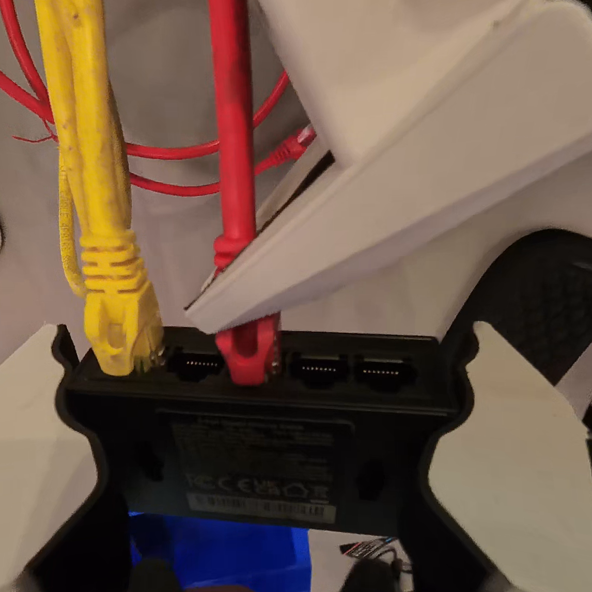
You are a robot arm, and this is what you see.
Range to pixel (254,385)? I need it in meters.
about 0.086 m
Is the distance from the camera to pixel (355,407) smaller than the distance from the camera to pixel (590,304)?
yep
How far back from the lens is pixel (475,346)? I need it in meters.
about 0.109 m
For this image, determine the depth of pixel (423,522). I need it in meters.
about 0.066 m
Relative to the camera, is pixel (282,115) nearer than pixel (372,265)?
nope
